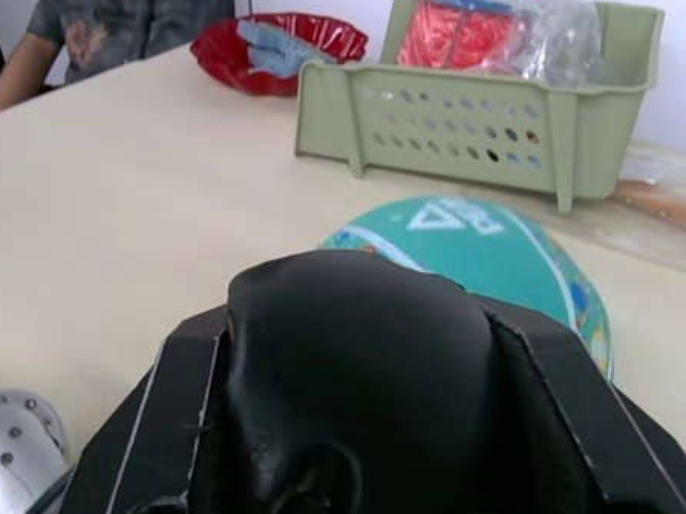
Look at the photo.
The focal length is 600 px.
The surface at x=378, y=81 sits 556 millimeters from the camera.
The surface at x=317, y=34 sits 840 millimeters from the camera.
The surface at x=619, y=135 sits 503 millimeters from the camera.
